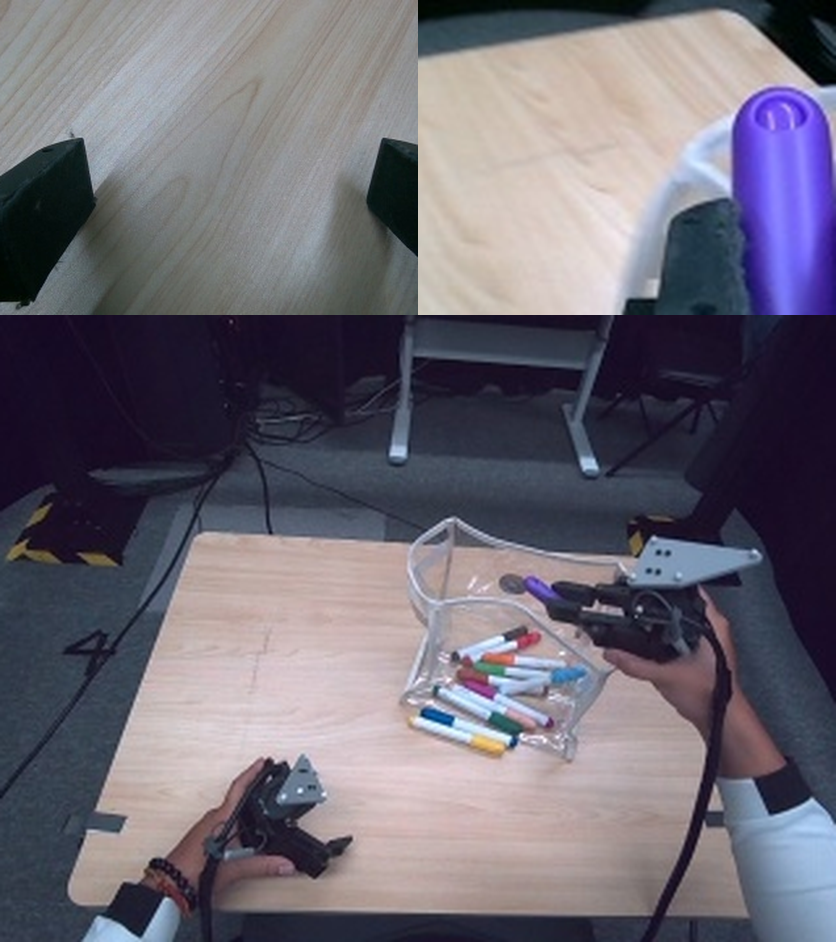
- How far is the purple-capped marker at (788,225) to pixel (497,138)?
- 47.7 centimeters
- What depth would a depth sensor at the camera report for pixel (429,199)?
- 50.6 centimeters
- Find the difference in distance from the camera, pixel (497,138) versus pixel (717,141).
- 30.1 centimeters
